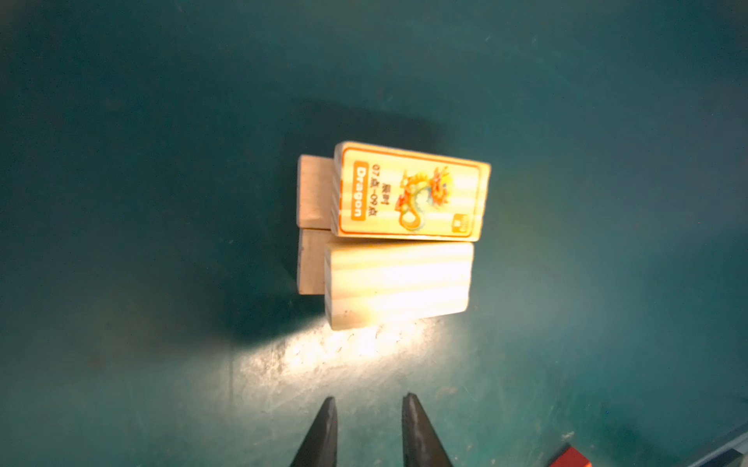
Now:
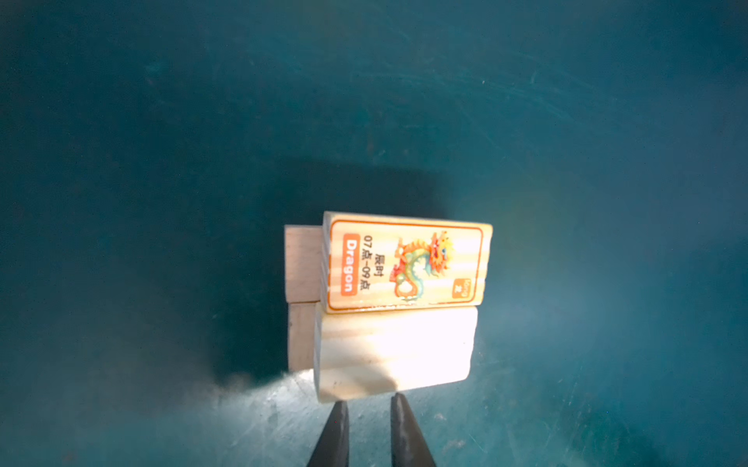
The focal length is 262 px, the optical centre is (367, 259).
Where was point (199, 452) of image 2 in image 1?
[211, 371]
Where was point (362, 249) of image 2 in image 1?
[371, 177]
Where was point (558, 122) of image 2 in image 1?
[557, 85]
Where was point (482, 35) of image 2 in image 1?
out of view
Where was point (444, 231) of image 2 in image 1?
[445, 167]
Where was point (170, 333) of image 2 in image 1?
[189, 253]
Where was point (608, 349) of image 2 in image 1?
[595, 314]
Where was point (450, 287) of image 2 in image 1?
[450, 221]
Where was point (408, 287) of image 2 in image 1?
[411, 218]
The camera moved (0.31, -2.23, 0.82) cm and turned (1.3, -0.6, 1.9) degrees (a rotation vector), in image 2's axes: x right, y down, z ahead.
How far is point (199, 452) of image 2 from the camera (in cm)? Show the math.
Same point in image 1: (211, 371)
Lens distortion: small, but non-square pixels can throw off triangulation
Estimated depth ~ 10.5 cm
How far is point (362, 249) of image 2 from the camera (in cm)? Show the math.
Same point in image 1: (371, 177)
Lens distortion: small
With the camera's turn undone = (371, 177) rotated by (-1.3, 0.6, -1.9) degrees = (371, 183)
Shift in y = 183 - 249 = -66 px
Pixels from centre = 183 - 259 = -76 px
Depth = (focal length * move down - pixels from centre * move ahead) / shift = (262 * (-2.23) - (-76) * 0.82) / (-66) = (-584.26 - (-62.32)) / (-66) = -521.94 / (-66) = 7.9 cm
